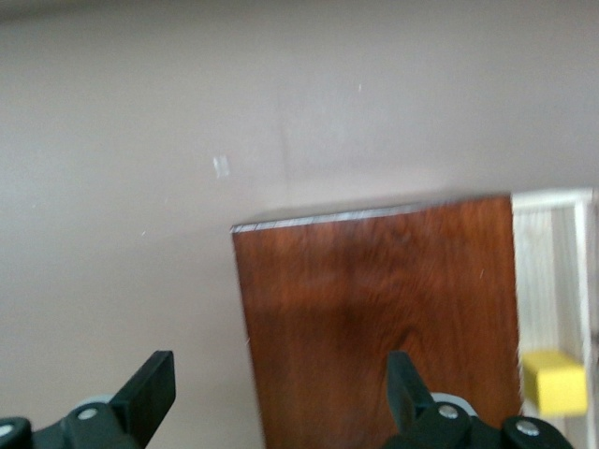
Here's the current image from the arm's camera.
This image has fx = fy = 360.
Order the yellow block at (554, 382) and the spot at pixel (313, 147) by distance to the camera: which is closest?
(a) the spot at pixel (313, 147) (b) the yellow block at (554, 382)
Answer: (b)
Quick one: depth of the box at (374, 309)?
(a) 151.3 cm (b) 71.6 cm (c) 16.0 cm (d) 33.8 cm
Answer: (d)
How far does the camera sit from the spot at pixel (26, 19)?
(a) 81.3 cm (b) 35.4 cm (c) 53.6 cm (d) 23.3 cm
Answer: (c)
